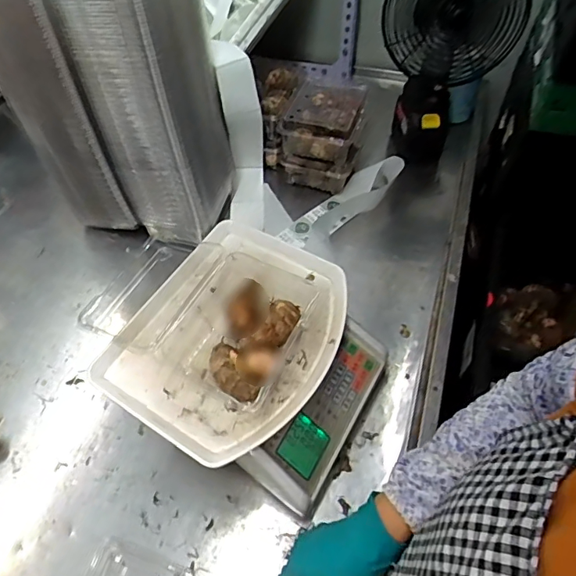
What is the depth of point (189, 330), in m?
0.53
